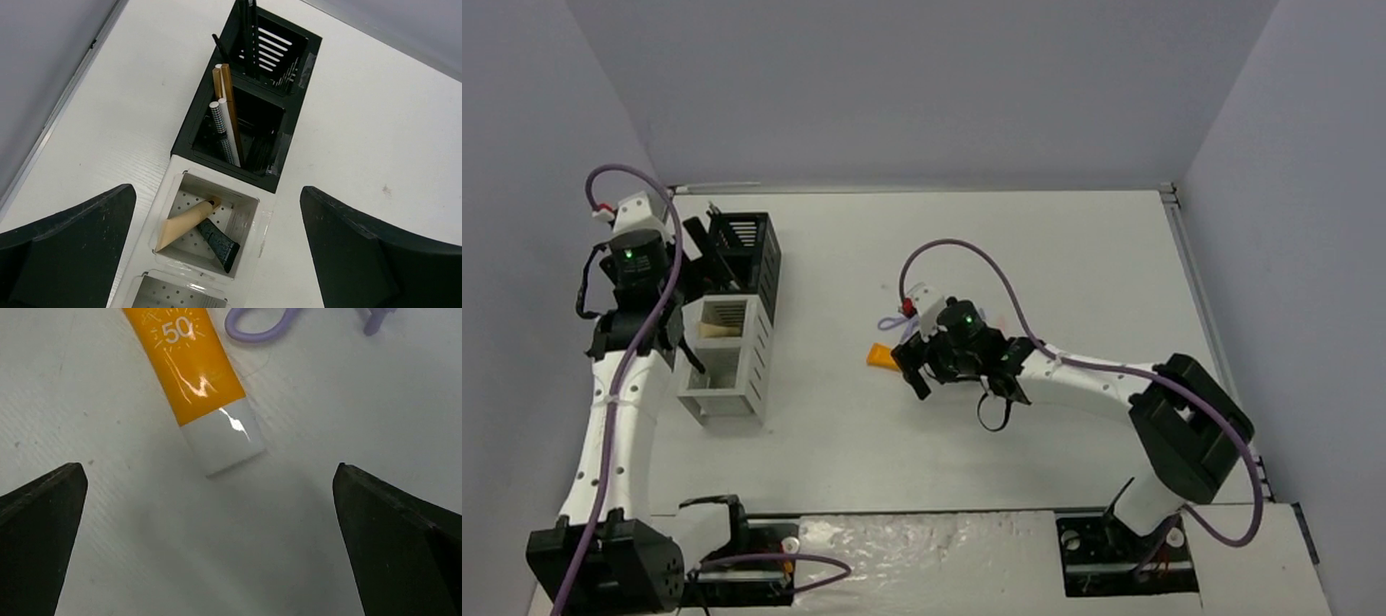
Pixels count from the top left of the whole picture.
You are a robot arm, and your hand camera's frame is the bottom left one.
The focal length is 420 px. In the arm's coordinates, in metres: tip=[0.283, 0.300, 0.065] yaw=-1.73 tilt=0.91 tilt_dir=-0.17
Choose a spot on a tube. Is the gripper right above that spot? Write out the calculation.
Tube: pixel (185, 353)
Where the gripper would land: (208, 462)
Error right in the picture ≈ -0.010 m
Error up in the picture ≈ 0.052 m
Picture right, in the arm's axes = (cos(yaw), sin(yaw)) = (cos(-1.73), sin(-1.73)) = (-0.159, -0.987)
Picture up, in the arm's axes = (-sin(yaw), cos(yaw)) = (0.987, -0.159)
Move = error right × picture right + error up × picture up = -0.010 × (-0.159, -0.987) + 0.052 × (0.987, -0.159) = (0.053, 0.002) m
New position = tip + move = (0.283, 0.300) + (0.053, 0.002) = (0.336, 0.302) m
Distance to move = √(0.053² + 0.002²) = 0.053 m
Lined up (within 0.02 m)? 0.053 ≥ 0.02, so no
